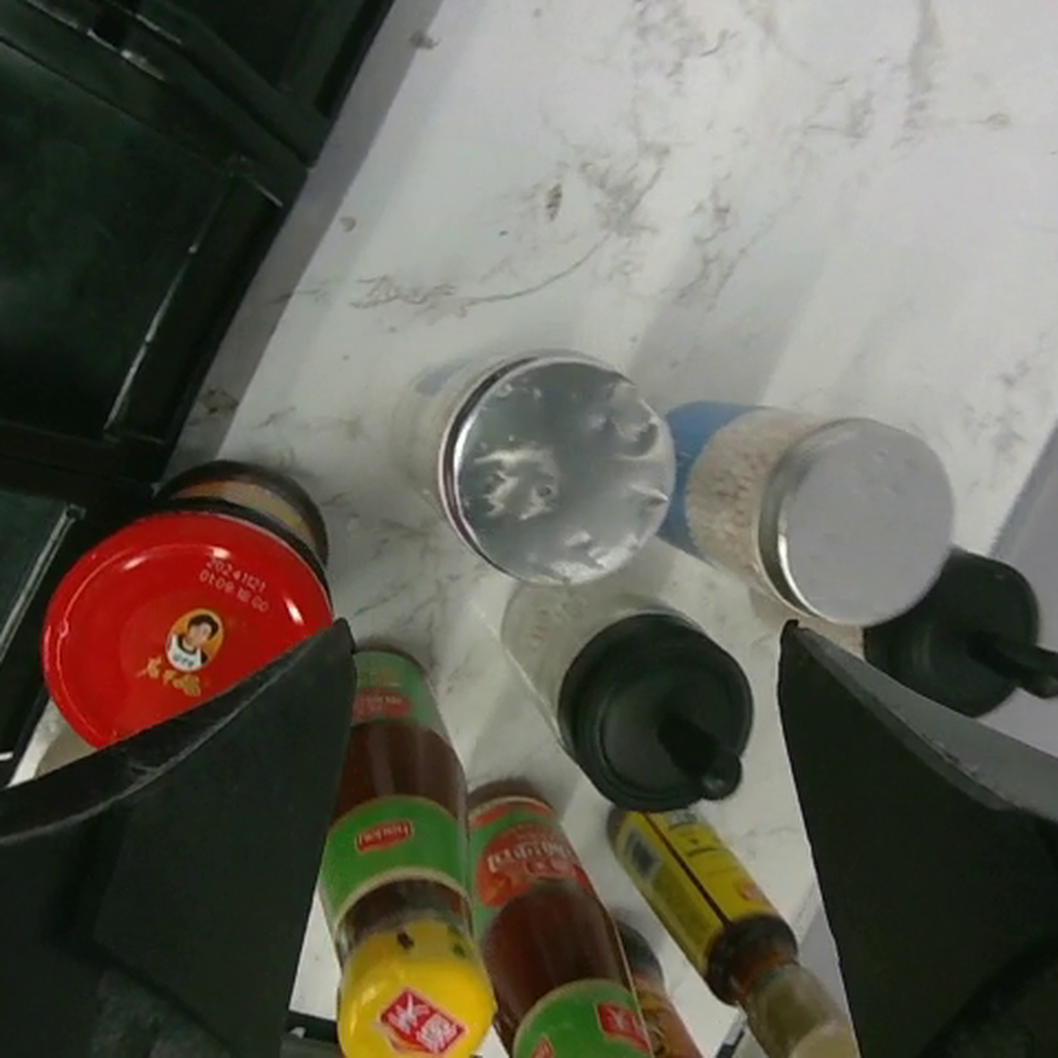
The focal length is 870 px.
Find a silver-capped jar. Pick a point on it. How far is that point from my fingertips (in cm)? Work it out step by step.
Where the fingertips would meet: at (564, 651), depth ≈ 14.9 cm
Silver-capped jar: at (827, 516), depth ≈ 23.2 cm
Ahead = object depth - fingertip depth = 23.2 - 14.9 = 8.3 cm
Right of the fingertips ≈ 7.0 cm
Down from the fingertips ≈ -2.5 cm
Distance = √(ahead² + right² + down²) = √(8.3² + 7.0² + (-2.5)²) = 11.1 cm
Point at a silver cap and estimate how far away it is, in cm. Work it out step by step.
Position in the image: (558, 461)
Opposite edges: (478, 391), (637, 550)
Apparent span = √((637 - 478)² + (550 - 391)²) = 225 px
Actual span ≈ 5.6 cm
Depth = focal length × actual span / apparent span = 870 × 5.6 / 225 = 21.7 cm
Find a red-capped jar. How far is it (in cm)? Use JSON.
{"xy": [210, 585], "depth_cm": 20.3}
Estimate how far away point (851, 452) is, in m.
0.231
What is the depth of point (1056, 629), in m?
0.448
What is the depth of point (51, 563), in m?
0.277
